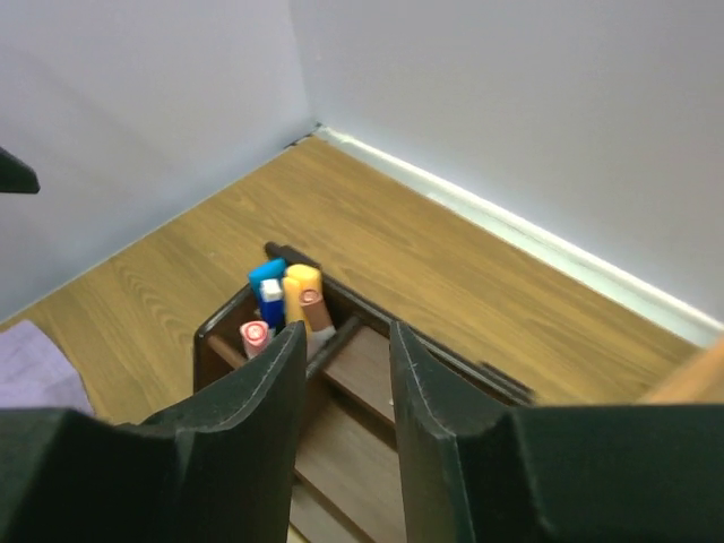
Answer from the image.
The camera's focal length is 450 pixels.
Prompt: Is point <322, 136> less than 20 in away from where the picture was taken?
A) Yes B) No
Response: B) No

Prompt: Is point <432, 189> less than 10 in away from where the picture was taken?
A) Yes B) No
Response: B) No

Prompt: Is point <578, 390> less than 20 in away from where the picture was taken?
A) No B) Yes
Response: B) Yes

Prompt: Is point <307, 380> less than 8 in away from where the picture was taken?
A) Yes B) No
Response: B) No

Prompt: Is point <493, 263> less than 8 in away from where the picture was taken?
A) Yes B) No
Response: B) No

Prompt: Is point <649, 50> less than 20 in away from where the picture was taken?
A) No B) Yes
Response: B) Yes

